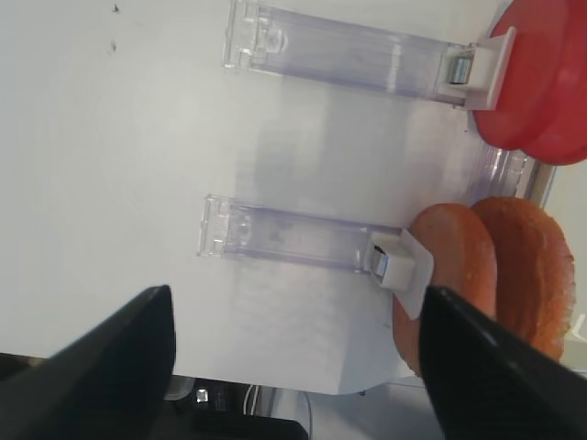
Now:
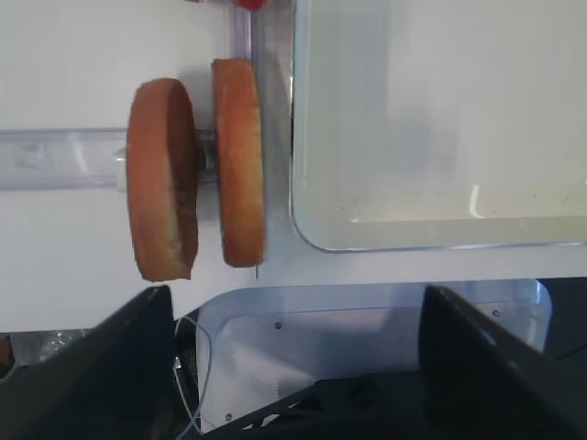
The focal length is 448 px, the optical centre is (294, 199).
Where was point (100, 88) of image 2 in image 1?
[356, 186]
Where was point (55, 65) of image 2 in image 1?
[326, 163]
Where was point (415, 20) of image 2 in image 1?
out of view
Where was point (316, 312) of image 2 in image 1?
[401, 384]
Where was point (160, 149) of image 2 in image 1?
[491, 281]
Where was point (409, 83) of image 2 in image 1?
out of view
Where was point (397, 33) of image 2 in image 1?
out of view
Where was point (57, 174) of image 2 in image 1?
[297, 251]
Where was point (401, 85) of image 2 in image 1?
out of view
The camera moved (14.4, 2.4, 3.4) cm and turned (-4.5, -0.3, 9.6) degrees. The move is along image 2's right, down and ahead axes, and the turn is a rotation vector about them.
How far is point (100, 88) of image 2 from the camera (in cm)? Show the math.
In image 1: (356, 186)
Lens distortion: small
Without the rotation = (356, 186) rotated by (4.5, 0.3, -9.6) degrees = (353, 140)
Parallax in x = 353 - 100 = 253 px
Pixels from centre = 353 - 294 = 59 px
Depth = (focal length × move right - pixels from centre × move ahead) / parallax = (448 × 14.4 - 59 × 3.4) / 253 = (6451.2 - 200.6) / 253 = 6250.6 / 253 = 24.7 cm
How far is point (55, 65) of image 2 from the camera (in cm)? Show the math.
In image 1: (326, 163)
Lens distortion: small
Without the rotation = (326, 163) rotated by (4.5, 0.3, -9.6) degrees = (319, 122)
Parallax in x = 319 - 55 = 264 px
Pixels from centre = 319 - 294 = 25 px
Depth = (focal length × move right - pixels from centre × move ahead) / parallax = (448 × 14.4 - 25 × 3.4) / 264 = (6451.2 - 85) / 264 = 6366.2 / 264 = 24.1 cm
